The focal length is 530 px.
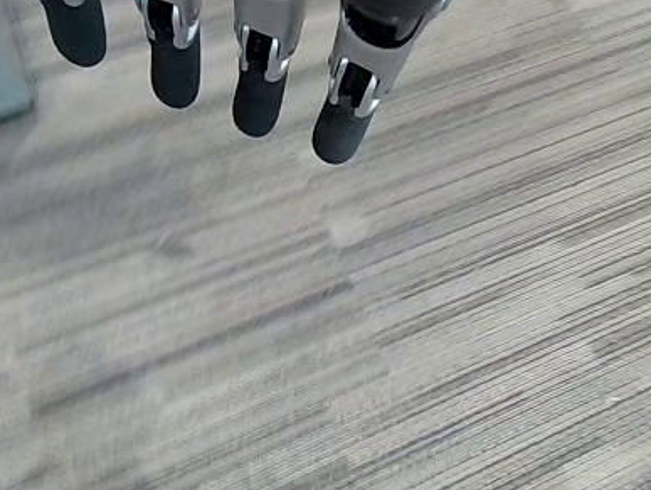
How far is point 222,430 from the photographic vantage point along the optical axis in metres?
0.610

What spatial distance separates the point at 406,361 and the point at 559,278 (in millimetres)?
221

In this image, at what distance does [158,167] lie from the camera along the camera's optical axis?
69.6 centimetres

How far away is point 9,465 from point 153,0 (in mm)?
614

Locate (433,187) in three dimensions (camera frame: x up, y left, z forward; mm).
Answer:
(74, -140, 702)

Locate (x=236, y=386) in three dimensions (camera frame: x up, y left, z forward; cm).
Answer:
(-17.0, 10.7, 62.4)

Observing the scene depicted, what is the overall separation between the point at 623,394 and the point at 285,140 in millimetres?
529

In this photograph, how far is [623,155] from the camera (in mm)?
730

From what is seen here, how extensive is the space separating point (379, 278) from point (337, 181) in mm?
146

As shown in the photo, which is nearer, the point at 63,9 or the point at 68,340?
the point at 63,9

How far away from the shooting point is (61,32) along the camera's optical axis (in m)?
0.136

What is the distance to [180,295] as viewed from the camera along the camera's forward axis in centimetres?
64.4

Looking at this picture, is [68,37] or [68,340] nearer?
[68,37]

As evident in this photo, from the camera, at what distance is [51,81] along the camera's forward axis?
733mm

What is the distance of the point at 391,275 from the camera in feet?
2.169

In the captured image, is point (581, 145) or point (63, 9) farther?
point (581, 145)

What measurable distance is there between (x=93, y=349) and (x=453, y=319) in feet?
1.412

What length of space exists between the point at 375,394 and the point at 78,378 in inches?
13.62

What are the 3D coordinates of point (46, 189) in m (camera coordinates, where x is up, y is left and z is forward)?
(0.071, 0.360, 0.674)

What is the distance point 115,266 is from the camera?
645 millimetres

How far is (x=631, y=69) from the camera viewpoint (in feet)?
2.541
